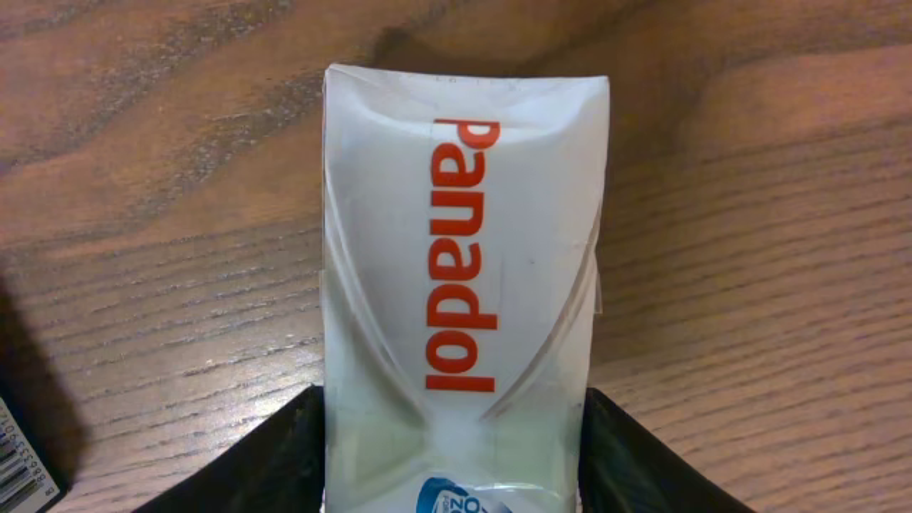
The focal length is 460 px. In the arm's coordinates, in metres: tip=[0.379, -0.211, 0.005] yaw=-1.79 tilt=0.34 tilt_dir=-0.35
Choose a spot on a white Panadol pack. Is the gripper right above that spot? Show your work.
White Panadol pack: at (463, 157)
Where the gripper would land: (450, 423)
Gap right in the picture ≈ 0.001 m
Gap up in the picture ≈ 0.052 m
Picture right, in the arm's axes = (cos(yaw), sin(yaw)) = (cos(-1.79), sin(-1.79)) = (-0.217, -0.976)
Picture up, in the arm's axes = (-sin(yaw), cos(yaw)) = (0.976, -0.217)
Move = gap right × picture right + gap up × picture up = 0.001 × (-0.217, -0.976) + 0.052 × (0.976, -0.217) = (0.051, -0.012) m
New position = tip + move = (0.379, -0.211) + (0.051, -0.012) = (0.430, -0.223) m
Length of the move = √(0.051² + (-0.012)²) = 0.052 m
Lined up (within 0.02 m)? 0.052 ≥ 0.02, so no
